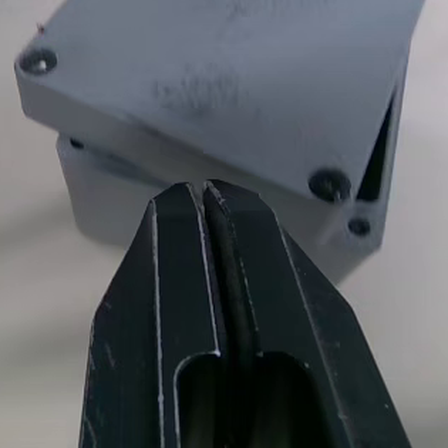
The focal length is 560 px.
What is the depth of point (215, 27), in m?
0.11
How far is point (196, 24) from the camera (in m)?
0.11
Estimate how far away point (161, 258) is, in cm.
7.5
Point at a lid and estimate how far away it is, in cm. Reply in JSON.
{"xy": [229, 49], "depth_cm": 11.0}
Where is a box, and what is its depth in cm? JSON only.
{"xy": [343, 211], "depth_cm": 9.4}
